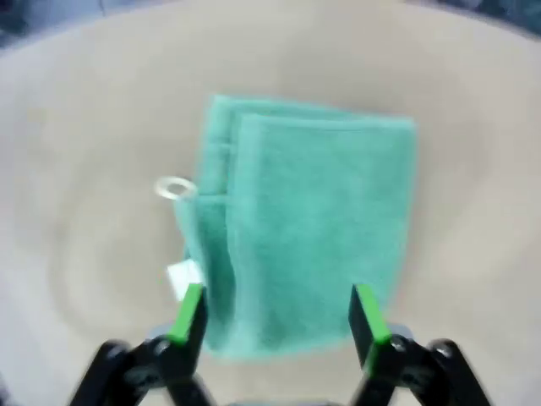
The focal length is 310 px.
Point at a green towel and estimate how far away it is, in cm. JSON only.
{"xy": [304, 228], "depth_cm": 25.1}
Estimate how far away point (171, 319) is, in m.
0.291
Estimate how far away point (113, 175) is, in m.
0.267
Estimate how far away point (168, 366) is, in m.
0.087
